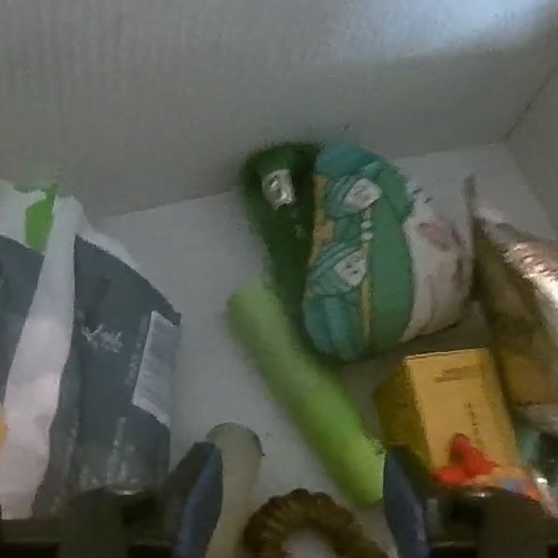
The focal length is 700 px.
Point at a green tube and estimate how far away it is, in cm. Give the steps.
Pixel: (303, 385)
Endpoints: (286, 411), (335, 377)
Size in pixels = sqrt((335 - 286)**2 + (411 - 377)**2) = 60 px
Physical size ~ 1.9 cm
Distance from the camera = focal length * physical size / size in pixels = 700 * 1.9 / 60 = 22.2 cm
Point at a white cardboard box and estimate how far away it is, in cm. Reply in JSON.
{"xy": [126, 80], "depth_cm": 19.2}
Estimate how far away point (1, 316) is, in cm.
15.9
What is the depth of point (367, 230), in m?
0.220
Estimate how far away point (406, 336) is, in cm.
22.0
